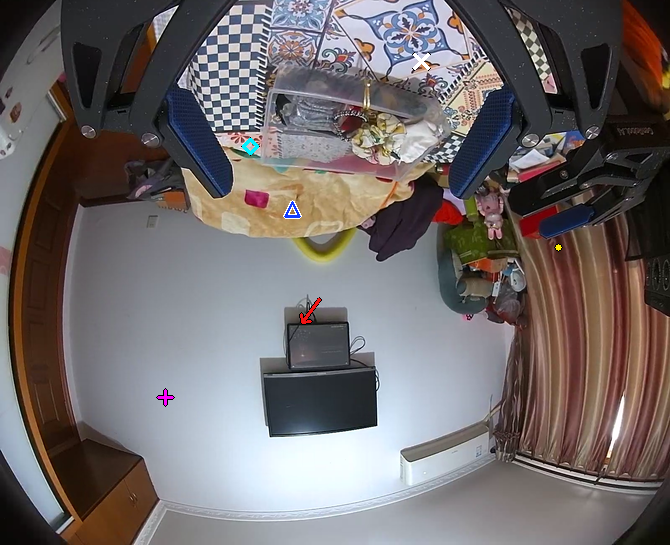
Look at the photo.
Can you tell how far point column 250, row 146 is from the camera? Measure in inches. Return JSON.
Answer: {"answer_in": 18.7}
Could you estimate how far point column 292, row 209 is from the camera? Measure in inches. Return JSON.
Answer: {"answer_in": 35.2}
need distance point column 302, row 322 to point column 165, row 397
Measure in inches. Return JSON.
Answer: {"answer_in": 44.4}
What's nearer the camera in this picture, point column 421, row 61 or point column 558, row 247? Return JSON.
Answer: {"answer": "point column 421, row 61"}
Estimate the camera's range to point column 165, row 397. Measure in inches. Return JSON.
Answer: {"answer_in": 49.9}
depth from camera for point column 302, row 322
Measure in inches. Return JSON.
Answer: {"answer_in": 63.9}
